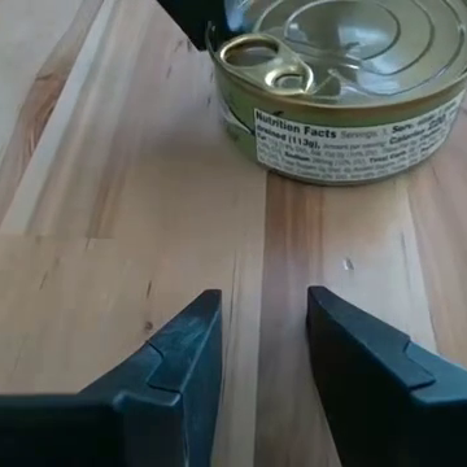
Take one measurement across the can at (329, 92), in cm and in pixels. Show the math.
Real span ≈ 7.3 cm
Edge pixels: (218, 92), (465, 92)
Span in pixels = 465 - 218 = 247 px
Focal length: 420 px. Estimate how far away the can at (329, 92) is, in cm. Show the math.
Depth = focal length * real span / span in pixels = 420 * 7.3 / 247 = 12.4 cm
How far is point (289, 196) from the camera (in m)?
0.135
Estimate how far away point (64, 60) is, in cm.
18.9
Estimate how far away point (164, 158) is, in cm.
14.9
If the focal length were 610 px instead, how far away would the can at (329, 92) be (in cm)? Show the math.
Depth = focal length * real span / span in pixels = 610 * 7.3 / 247 = 18.0 cm
